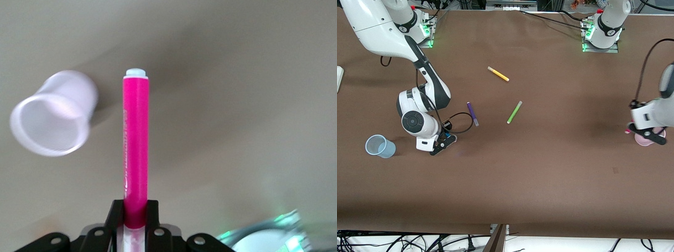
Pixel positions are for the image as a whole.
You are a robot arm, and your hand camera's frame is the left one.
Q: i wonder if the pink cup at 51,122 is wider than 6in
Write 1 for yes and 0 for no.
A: 0
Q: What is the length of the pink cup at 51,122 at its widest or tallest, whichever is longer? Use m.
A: close to 0.136m
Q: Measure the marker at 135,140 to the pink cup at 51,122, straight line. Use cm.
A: roughly 27.3cm
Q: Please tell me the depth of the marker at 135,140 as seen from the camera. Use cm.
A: Close to 13.6cm.
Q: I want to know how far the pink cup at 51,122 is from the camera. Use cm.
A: Roughly 36.8cm from the viewpoint.
